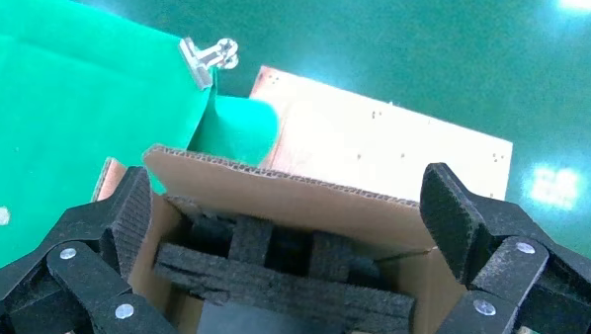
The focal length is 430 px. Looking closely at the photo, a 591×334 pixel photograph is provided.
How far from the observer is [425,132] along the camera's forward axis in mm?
468

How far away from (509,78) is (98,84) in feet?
1.49

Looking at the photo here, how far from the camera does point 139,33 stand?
46.3 centimetres

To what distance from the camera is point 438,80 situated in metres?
0.48

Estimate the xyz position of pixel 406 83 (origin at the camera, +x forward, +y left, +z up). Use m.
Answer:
(0.480, -0.121, 0.092)

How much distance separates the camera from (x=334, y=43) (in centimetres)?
48.2

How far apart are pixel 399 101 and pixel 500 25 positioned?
150 mm

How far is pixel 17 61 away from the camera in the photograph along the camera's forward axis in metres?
0.45

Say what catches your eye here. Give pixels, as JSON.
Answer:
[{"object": "carton", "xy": [273, 193]}]

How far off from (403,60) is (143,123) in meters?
0.29

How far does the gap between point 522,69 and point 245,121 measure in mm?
311

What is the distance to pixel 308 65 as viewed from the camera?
47.6cm

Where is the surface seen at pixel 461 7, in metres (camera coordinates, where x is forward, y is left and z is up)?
(0.499, -0.187, 0.182)

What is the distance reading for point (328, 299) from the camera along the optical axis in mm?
348

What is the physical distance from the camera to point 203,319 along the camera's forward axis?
0.42 m
